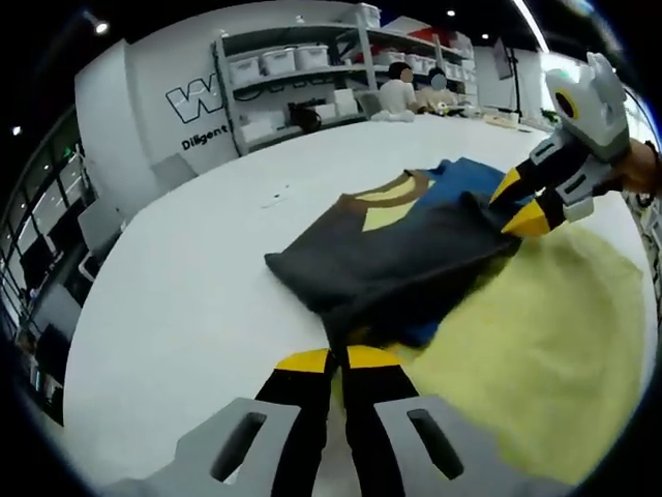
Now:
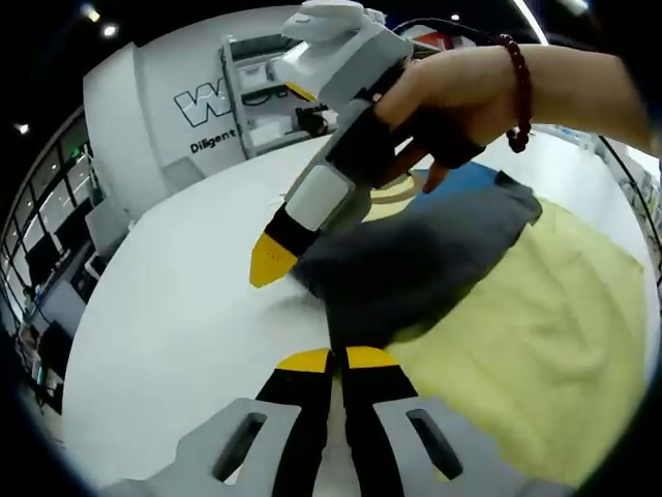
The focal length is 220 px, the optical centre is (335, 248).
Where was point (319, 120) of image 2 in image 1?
[312, 115]
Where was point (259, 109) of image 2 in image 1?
[251, 104]
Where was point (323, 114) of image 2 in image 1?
[316, 109]
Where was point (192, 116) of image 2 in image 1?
[184, 112]
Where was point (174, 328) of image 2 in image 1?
[169, 345]
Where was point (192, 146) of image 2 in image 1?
[184, 143]
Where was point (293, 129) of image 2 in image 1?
[285, 125]
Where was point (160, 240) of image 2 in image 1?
[152, 244]
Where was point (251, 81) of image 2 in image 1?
[243, 76]
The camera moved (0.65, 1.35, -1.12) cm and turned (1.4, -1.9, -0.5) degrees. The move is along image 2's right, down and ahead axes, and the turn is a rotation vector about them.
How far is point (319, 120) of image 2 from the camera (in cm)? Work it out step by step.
In image 1: (312, 115)
Lens distortion: too large to triangulate
Depth by eye ≈ 186.7 cm
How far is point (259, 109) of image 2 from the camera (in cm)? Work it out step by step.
In image 1: (251, 104)
Lens distortion: too large to triangulate
Depth by eye ≈ 200.9 cm
